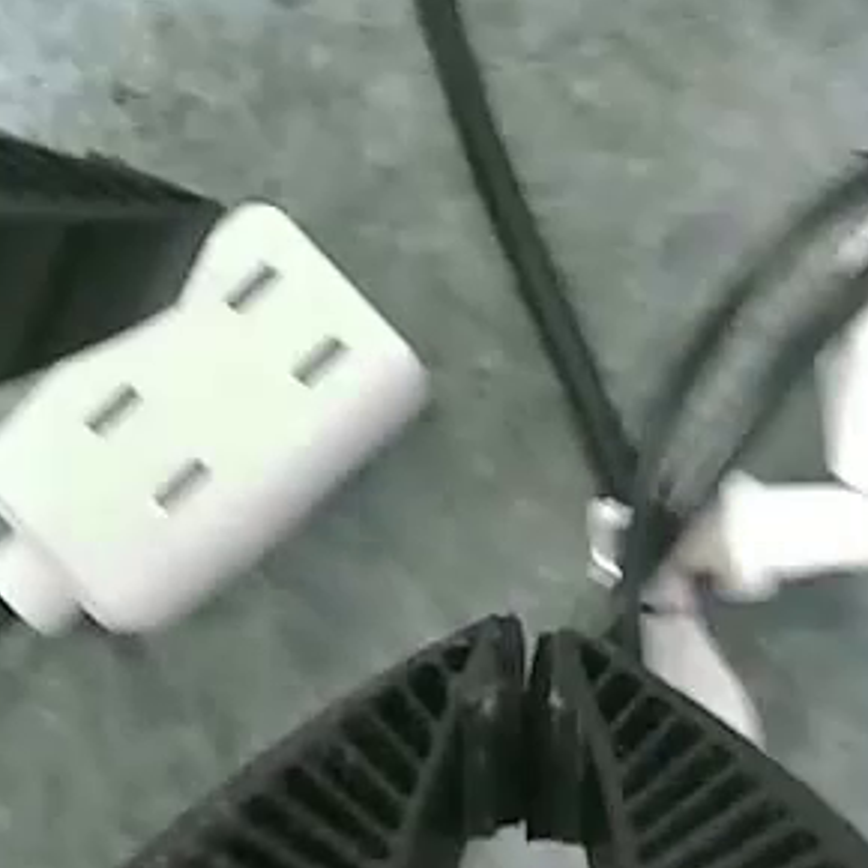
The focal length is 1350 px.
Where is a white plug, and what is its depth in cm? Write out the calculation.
Position in the image: (184, 444)
Opposite edges: (6, 597), (351, 287)
Apparent span = sqrt((351 - 6)^2 + (597 - 287)^2) = 464 px
Actual span ≈ 5.5 cm
Distance from the camera = focal length * actual span / apparent span = 1350 * 5.5 / 464 = 16.0 cm
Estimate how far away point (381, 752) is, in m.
0.111
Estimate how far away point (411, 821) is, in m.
0.101
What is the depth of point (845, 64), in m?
0.189
